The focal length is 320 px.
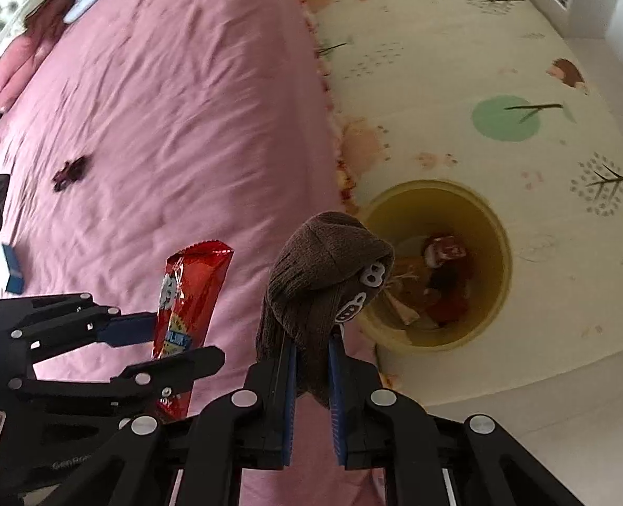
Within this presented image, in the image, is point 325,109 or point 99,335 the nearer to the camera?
point 99,335

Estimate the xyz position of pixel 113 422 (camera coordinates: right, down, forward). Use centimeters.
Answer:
(-7.4, 6.3, 9.2)

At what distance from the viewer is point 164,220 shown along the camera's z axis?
1.140ft

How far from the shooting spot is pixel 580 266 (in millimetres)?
586

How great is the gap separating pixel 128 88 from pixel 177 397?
0.54 meters

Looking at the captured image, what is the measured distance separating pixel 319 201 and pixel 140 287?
0.797 ft

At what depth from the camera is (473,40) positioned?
77.0cm

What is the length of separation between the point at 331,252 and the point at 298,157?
0.28m

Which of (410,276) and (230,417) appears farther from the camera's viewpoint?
(410,276)

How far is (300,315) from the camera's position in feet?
0.38

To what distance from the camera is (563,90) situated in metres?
0.65

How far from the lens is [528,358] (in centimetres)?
60.5

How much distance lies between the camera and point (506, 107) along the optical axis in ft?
2.33

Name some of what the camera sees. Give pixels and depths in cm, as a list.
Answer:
- wide pink bed (164, 123): 38.8 cm
- brown knitted sock (321, 286): 11.7 cm
- round yellow plastic bin (494, 239): 46.5 cm

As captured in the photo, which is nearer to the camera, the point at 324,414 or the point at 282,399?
the point at 282,399

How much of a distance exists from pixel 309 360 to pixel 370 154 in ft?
2.58

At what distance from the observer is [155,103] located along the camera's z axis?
40.8 cm

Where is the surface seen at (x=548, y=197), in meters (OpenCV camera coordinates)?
(0.593, -0.140, 0.641)
